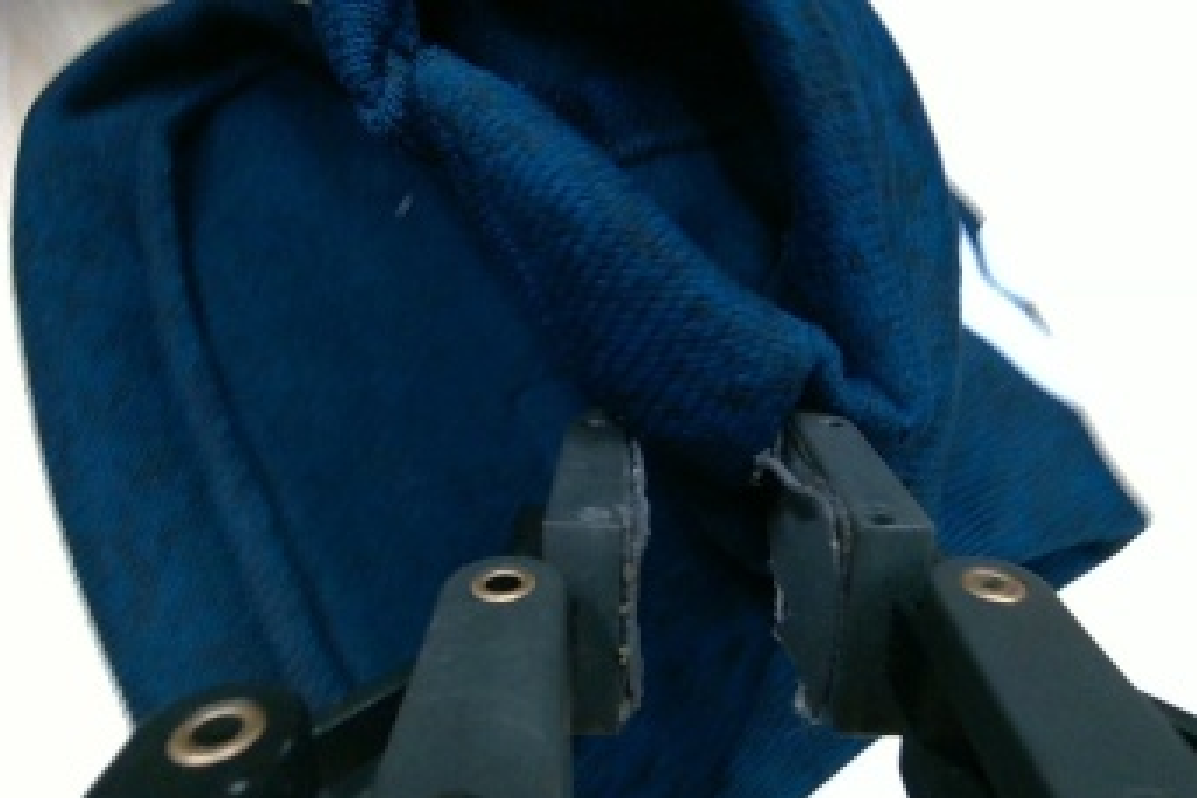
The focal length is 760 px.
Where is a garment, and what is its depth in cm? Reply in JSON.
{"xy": [411, 225], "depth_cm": 18.2}
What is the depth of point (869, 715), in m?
0.08
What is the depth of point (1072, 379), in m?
0.19
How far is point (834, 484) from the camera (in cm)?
8.3
